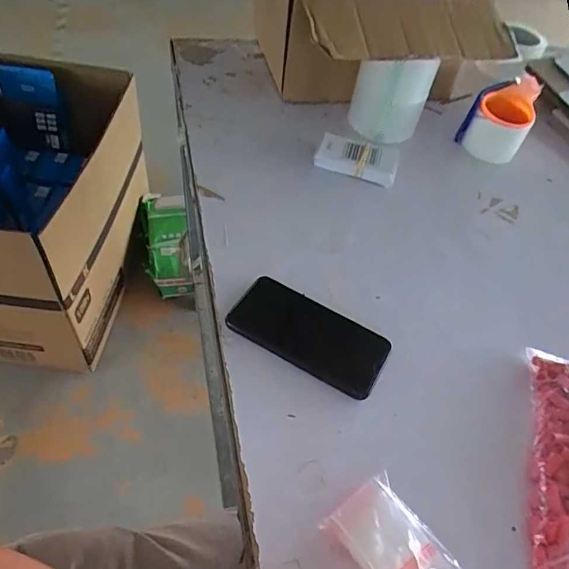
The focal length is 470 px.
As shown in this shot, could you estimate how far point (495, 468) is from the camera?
0.44 metres

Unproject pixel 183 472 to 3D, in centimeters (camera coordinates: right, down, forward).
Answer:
(-24.1, 45.0, 110.2)

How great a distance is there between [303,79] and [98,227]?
90.7 centimetres

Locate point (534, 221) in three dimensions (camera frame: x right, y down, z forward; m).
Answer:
(0.355, -0.089, 0.669)

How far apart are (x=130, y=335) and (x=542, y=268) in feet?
3.61

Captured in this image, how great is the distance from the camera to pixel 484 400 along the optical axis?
20.44 inches

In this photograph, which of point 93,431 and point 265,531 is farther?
point 93,431

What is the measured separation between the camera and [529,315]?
588 mm

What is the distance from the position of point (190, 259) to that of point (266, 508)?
3.366 ft

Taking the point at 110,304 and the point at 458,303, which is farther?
the point at 110,304

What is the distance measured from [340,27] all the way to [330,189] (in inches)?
10.06

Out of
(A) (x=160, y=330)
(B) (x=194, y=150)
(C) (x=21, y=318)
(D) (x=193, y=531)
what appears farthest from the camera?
(A) (x=160, y=330)

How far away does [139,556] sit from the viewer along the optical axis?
43.9 centimetres

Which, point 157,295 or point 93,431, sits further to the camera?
point 157,295

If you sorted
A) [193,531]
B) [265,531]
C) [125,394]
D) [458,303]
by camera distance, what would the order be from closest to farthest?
[265,531]
[193,531]
[458,303]
[125,394]

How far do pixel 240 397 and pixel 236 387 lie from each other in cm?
1.1

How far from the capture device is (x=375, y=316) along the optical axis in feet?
1.77

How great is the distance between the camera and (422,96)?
28.89 inches

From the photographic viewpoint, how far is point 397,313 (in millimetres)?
549

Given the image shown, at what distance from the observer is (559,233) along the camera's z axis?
2.156 feet

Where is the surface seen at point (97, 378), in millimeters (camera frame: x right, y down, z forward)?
(-502, 253, 1250)

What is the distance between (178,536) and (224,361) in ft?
0.62

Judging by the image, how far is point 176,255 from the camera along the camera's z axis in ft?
4.54
